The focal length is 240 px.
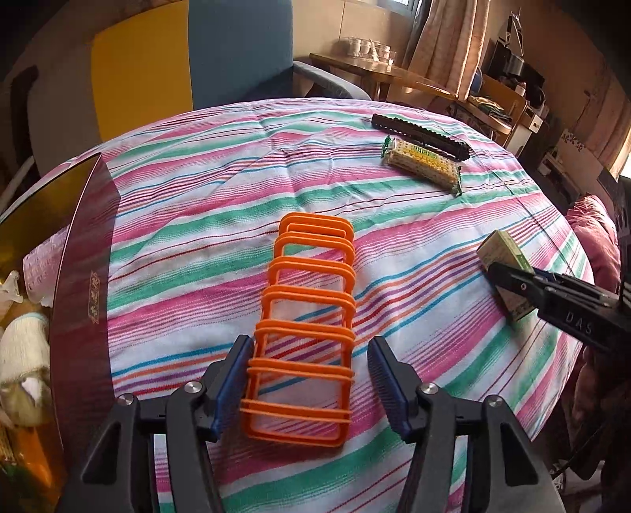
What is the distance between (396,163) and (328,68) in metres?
1.042

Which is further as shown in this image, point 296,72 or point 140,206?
point 296,72

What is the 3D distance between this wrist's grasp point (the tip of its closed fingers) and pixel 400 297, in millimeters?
63

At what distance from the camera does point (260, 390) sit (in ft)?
0.353

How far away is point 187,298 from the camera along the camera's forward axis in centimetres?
13.2

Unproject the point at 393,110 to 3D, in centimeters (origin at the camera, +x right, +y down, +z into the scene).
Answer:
(15.9, -31.8, 36.7)

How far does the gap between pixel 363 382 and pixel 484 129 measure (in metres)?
1.952

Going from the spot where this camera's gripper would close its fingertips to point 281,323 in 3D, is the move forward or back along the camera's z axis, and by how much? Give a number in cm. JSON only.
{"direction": "back", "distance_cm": 2.2}

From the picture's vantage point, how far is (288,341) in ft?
0.405

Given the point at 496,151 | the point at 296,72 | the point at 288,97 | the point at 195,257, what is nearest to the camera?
the point at 195,257

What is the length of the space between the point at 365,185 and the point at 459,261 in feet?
0.360

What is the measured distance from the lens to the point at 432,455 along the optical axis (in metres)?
0.046

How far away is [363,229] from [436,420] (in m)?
0.143

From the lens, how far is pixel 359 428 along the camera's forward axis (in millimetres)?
100

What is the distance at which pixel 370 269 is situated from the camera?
155 mm

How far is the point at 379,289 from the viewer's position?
0.482 feet

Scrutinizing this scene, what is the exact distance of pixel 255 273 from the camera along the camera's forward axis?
147 millimetres

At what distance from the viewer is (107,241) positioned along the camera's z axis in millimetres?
136

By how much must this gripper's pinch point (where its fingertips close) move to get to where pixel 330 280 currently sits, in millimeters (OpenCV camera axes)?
(13, -32, 17)

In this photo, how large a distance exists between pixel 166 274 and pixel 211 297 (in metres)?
0.038

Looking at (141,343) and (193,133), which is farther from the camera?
(193,133)

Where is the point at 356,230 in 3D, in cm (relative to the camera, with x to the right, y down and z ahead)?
(3.4, -3.4, 17.6)

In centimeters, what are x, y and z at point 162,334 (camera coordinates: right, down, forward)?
(-8.4, 3.3, 11.7)

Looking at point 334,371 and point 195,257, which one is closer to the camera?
point 334,371

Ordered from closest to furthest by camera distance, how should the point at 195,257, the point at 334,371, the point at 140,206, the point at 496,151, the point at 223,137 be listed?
the point at 334,371, the point at 195,257, the point at 140,206, the point at 223,137, the point at 496,151

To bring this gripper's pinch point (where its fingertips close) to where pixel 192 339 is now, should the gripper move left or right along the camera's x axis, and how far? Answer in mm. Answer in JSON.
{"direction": "left", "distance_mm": 64}

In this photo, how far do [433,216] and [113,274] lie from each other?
0.878 ft
